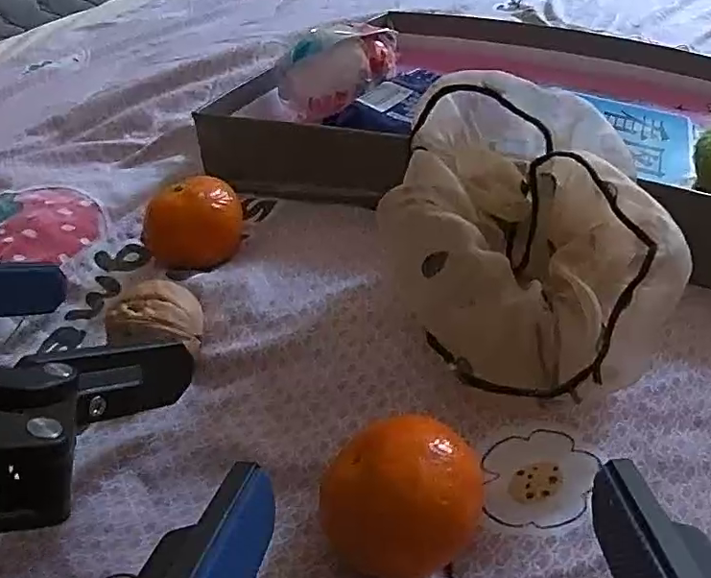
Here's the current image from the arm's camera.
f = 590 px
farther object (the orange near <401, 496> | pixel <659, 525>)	the orange near <401, 496>
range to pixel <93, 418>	13 cm
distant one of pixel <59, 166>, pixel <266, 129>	pixel <59, 166>
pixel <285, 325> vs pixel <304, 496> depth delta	5 cm
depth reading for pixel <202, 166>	30 cm
